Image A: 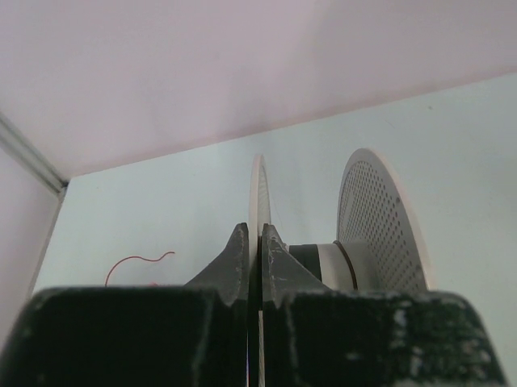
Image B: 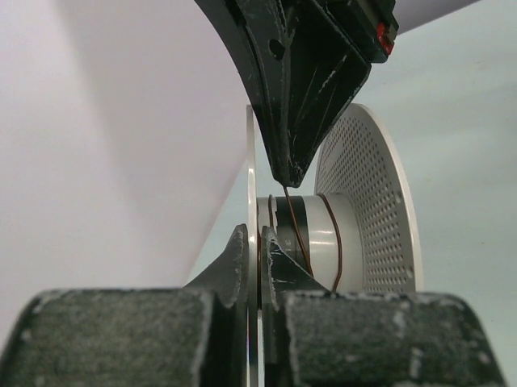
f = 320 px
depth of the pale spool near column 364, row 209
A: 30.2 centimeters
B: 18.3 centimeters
B
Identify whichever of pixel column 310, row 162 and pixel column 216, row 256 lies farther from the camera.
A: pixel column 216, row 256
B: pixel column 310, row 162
A
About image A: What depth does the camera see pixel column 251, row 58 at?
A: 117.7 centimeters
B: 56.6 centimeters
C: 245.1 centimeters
B
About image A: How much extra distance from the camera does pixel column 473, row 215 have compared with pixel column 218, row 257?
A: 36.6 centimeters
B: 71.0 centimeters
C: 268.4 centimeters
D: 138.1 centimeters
A
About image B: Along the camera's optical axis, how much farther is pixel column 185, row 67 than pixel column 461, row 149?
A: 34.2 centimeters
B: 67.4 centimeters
A
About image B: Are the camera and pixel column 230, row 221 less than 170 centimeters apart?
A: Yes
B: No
A
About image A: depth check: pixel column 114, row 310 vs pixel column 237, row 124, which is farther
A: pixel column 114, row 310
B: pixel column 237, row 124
B
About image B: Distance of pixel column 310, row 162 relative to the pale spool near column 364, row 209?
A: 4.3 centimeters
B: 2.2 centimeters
A
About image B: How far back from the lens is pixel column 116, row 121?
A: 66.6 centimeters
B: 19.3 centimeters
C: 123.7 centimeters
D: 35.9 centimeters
A
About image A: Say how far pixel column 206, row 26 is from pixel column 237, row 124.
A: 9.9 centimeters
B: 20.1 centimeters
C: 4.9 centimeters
B
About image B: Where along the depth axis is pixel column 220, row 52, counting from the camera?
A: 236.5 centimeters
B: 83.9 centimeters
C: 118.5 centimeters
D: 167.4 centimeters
B
